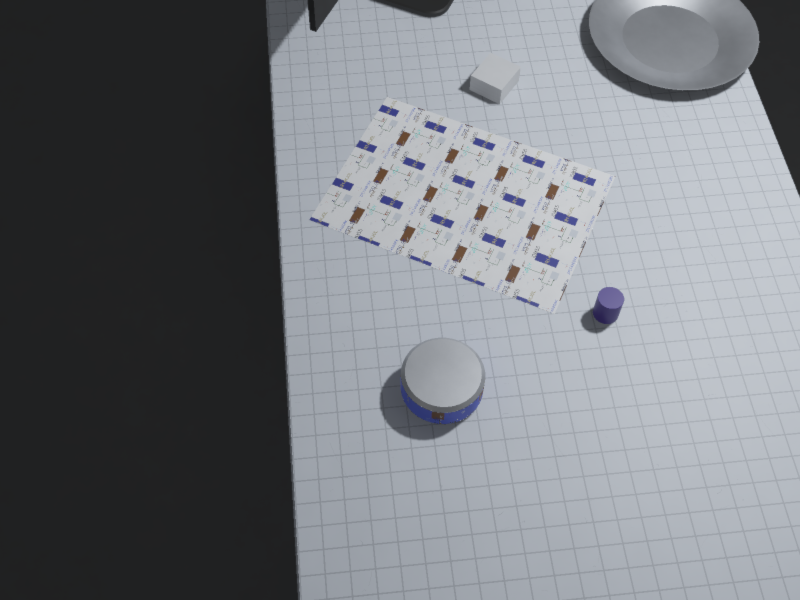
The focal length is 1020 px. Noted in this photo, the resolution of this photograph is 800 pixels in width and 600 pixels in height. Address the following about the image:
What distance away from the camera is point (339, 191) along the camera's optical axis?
3.880 feet

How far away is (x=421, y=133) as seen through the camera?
1.232 meters

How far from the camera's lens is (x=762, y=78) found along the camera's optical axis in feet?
8.026

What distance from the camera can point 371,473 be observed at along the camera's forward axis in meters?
0.997

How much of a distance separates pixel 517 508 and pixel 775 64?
1.861m

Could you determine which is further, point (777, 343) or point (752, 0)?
point (752, 0)

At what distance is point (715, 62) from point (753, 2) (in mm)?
1460

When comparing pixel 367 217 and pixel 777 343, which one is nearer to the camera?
pixel 777 343

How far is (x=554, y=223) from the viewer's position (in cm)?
116.2

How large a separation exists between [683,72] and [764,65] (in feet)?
4.348

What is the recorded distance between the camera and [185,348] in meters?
2.030

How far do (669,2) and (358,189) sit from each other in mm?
514

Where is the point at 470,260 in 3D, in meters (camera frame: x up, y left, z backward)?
(0.044, -0.078, -1.133)

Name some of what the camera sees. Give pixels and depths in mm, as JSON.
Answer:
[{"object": "plate", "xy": [676, 40], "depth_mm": 1317}, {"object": "can", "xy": [442, 380], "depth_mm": 1013}]

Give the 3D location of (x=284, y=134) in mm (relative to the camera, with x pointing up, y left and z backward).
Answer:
(200, 139, -1229)

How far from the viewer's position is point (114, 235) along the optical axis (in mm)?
2176

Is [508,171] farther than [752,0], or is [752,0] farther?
[752,0]

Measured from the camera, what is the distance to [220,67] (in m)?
2.444
